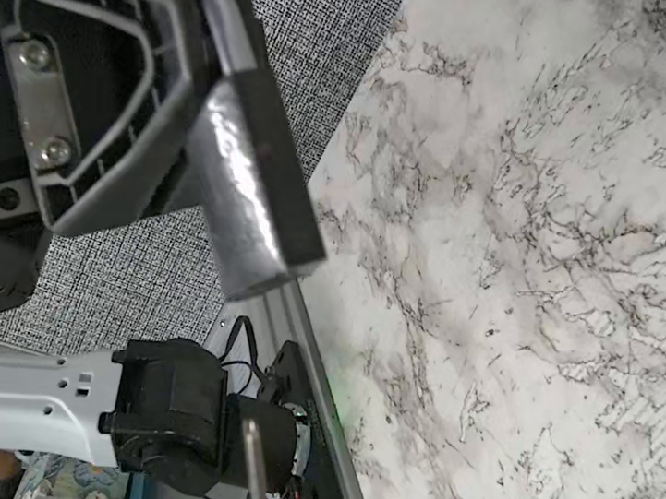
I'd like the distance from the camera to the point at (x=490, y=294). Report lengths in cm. 36cm.
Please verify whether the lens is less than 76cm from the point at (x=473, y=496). Yes.
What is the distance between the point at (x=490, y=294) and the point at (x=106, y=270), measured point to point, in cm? 52cm.
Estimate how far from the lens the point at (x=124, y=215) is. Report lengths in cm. 14cm.
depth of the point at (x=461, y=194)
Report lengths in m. 0.42m.
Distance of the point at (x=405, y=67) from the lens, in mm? 550mm.
